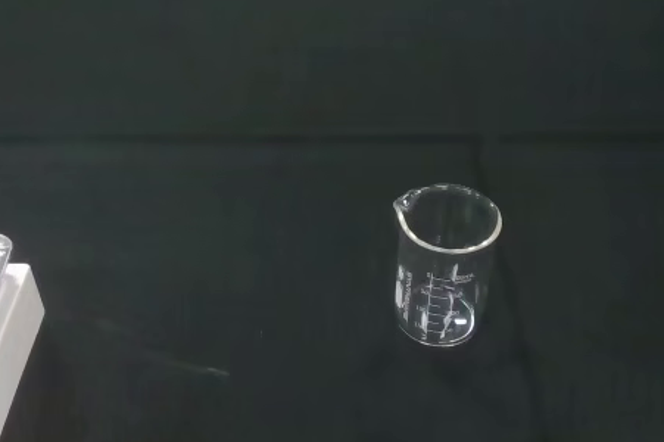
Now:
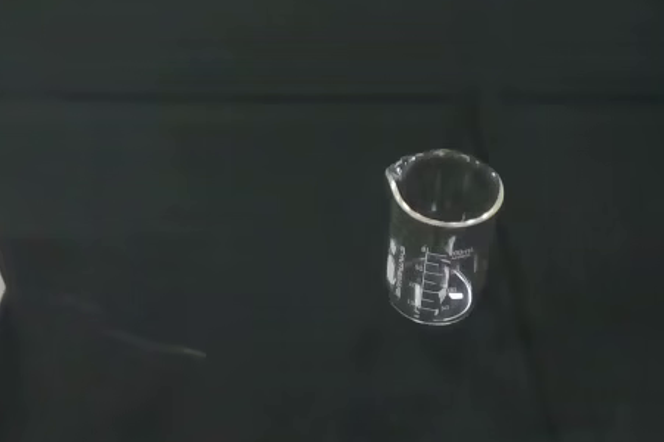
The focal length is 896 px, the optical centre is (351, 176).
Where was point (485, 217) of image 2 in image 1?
[484, 244]
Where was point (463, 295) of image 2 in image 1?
[466, 319]
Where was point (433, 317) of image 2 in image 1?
[439, 339]
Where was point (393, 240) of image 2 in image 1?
[401, 267]
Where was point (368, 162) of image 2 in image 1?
[378, 198]
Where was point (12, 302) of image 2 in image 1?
[51, 325]
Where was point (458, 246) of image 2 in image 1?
[461, 273]
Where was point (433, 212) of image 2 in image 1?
[438, 241]
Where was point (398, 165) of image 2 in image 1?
[405, 198]
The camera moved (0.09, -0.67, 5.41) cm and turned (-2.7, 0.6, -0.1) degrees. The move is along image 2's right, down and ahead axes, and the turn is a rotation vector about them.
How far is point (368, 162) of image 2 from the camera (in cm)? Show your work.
In image 1: (378, 198)
Lens distortion: small
Without the rotation = (378, 198) rotated by (2.7, -0.6, 0.1) degrees = (369, 156)
Shift in y = 156 - 162 = -6 px, too small to triangulate
Depth ≈ 69.5 cm
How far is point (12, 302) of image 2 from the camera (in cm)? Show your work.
In image 1: (51, 325)
Lens distortion: small
Without the rotation = (51, 325) rotated by (2.7, -0.6, 0.1) degrees = (42, 282)
Shift in x = 42 - 12 = 30 px
Pixels from centre = 42 - 351 = -309 px
Depth = (focal length * move right - pixels from centre * move ahead) / shift = (896 * 0.09 - (-309) * 5.41) / 30 = (80.64 - (-1671.69)) / 30 = 1752.33 / 30 = 58.4 cm
